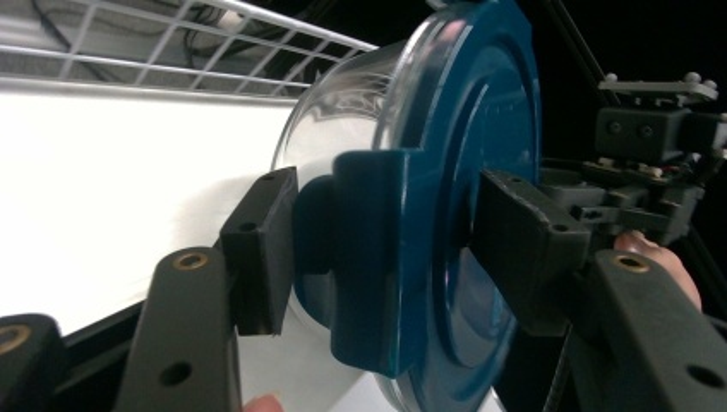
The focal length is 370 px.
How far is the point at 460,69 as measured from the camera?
0.092 meters

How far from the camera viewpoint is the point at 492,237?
0.098 m

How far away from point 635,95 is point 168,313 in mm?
303

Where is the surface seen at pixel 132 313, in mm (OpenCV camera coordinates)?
(-42, 20, 68)

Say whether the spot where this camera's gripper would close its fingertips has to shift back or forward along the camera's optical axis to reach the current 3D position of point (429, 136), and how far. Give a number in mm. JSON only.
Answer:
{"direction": "back", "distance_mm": 23}

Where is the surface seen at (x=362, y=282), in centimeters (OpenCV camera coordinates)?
(0.0, 1.8, 8.8)

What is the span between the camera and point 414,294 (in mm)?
90

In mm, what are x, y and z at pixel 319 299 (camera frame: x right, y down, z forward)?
(-13, 28, 112)

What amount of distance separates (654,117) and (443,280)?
210 mm

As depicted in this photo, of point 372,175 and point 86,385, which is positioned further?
point 372,175

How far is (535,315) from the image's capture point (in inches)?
3.15

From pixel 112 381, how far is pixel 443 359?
0.086 meters

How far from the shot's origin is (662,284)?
0.205 feet

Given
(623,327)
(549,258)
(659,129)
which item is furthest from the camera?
(659,129)

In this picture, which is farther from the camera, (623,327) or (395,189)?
(395,189)

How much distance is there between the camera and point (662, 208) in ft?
0.594

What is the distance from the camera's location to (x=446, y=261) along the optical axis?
101 millimetres

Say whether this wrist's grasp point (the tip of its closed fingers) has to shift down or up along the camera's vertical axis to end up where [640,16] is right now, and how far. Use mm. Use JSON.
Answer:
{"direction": "up", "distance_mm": 491}

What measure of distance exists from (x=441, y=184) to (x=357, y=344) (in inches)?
1.76

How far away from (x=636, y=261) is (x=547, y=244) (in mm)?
15

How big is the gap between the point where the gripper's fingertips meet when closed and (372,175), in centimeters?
2.7

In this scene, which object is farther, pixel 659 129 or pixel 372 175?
pixel 659 129

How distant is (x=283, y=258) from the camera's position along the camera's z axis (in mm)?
89

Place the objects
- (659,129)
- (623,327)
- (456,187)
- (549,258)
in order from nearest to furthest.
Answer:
(623,327) < (549,258) < (456,187) < (659,129)

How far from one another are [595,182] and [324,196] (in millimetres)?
210

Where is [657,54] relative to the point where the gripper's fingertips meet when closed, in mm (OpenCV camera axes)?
(754, -388, 845)

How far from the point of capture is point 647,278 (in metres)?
0.064
